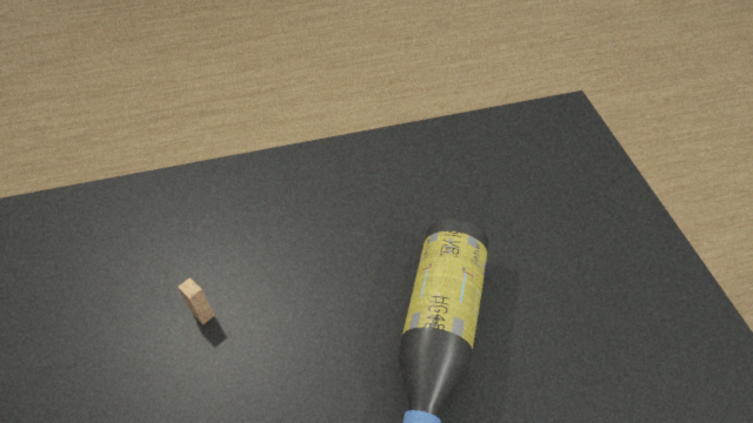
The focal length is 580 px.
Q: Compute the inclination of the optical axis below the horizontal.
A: Approximately 53°
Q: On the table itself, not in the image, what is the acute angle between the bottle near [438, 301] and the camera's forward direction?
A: Approximately 14°
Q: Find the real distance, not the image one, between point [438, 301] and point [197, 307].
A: Approximately 22.4 centimeters
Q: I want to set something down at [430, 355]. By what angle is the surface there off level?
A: Approximately 26°
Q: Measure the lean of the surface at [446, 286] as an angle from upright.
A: Approximately 87°
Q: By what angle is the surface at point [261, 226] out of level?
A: Approximately 0°
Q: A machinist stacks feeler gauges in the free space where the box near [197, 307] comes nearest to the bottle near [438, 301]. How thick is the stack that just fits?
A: Approximately 18.6 centimeters
